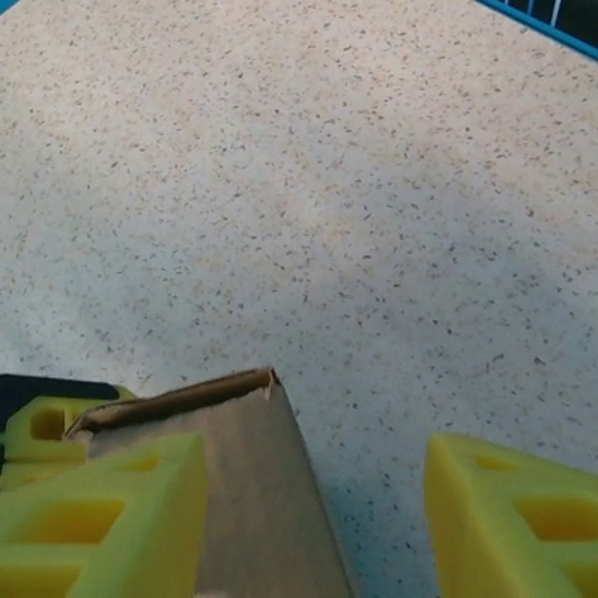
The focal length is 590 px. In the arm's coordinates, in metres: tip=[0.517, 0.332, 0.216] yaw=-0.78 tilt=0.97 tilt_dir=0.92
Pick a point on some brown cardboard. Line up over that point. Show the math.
Brown cardboard: at (271, 546)
Going straight down, the gripper lands at: (396, 526)
Error right in the picture ≈ -0.016 m
Error up in the picture ≈ -0.011 m
Picture right, in the arm's axes = (cos(yaw), sin(yaw)) = (cos(-0.78), sin(-0.78)) = (0.711, -0.703)
Picture up, in the arm's axes = (-sin(yaw), cos(yaw)) = (0.703, 0.711)
Move = error right * picture right + error up * picture up = -0.016 * (0.711, -0.703) + (-0.011) * (0.703, 0.711) = (-0.019, 0.003) m
Target = tip + move = (0.517, 0.332) + (-0.019, 0.003) = (0.498, 0.335) m
Length of the move = sqrt((-0.019)^2 + 0.003^2) = 0.019 m
Already lined up (within 0.02 m)? 0.019 < 0.02, so yes
